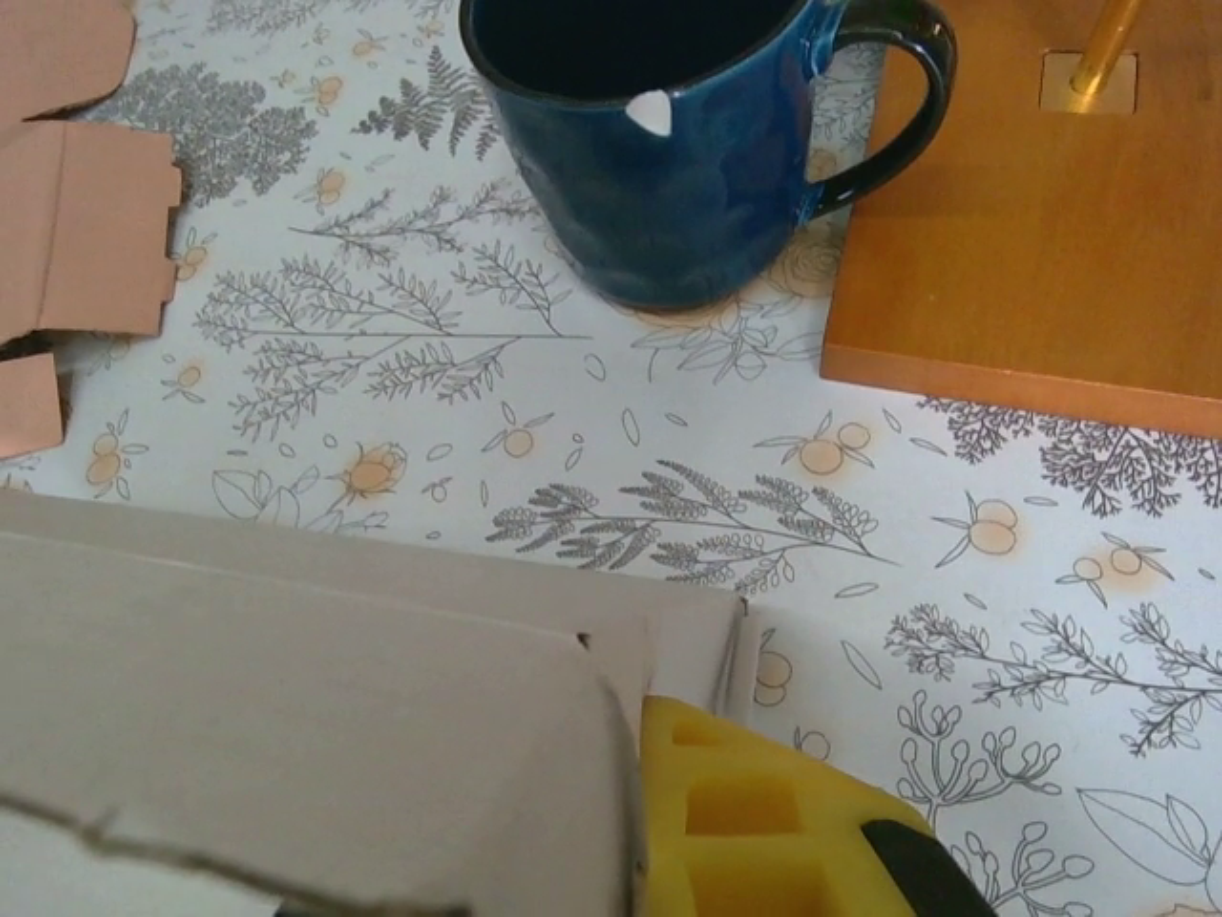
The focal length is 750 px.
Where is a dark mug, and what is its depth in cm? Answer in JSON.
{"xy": [655, 115], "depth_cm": 16.3}
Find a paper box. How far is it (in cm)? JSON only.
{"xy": [90, 191], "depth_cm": 29.0}
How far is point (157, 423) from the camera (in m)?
0.262
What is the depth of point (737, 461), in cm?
21.3
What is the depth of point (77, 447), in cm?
26.4
